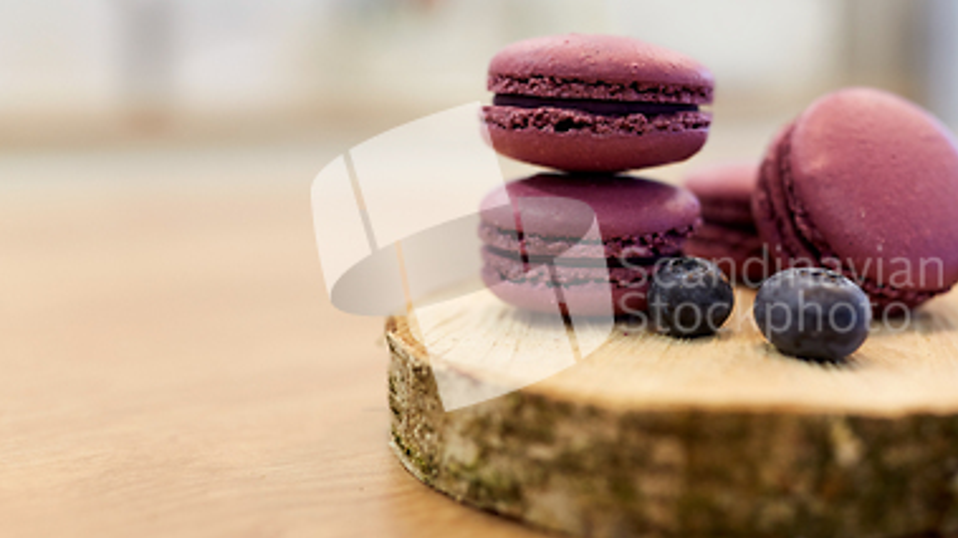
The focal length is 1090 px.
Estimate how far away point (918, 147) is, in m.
0.25
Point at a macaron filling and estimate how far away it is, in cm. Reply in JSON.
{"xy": [597, 104], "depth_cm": 22.4}
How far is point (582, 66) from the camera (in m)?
0.22
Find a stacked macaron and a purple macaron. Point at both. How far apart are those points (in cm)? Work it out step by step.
Stacked macaron: pixel (587, 147), depth ≈ 22.4 cm
Purple macaron: pixel (597, 104), depth ≈ 22.4 cm
Gap in the image plane ≈ 0.9 cm
Depth gap = 22.4 - 22.4 = 0.0 cm
Distance = √(gap in the image plane² + depth gap²) = √(0.9² + 0.0²) = 0.9 cm
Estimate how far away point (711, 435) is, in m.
0.17
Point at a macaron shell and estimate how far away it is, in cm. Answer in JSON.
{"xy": [600, 69], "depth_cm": 22.0}
